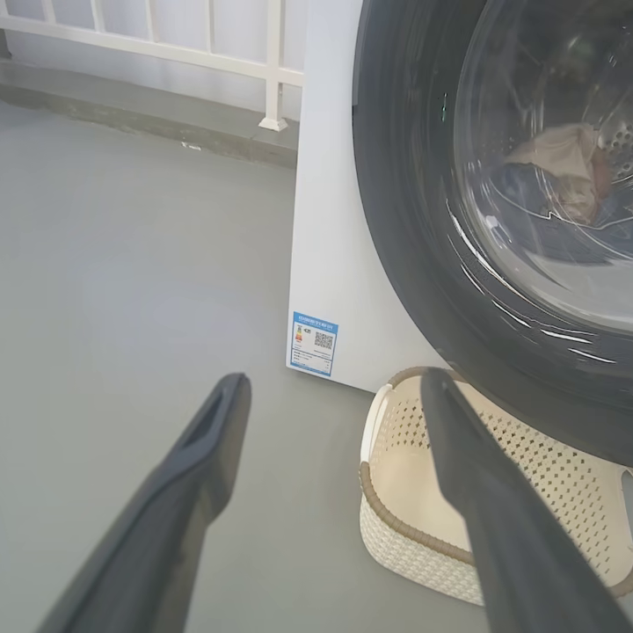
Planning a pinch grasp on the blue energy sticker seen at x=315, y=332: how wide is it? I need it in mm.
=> I'd put it at 62 mm.
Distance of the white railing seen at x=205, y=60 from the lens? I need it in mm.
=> 1127 mm or so.
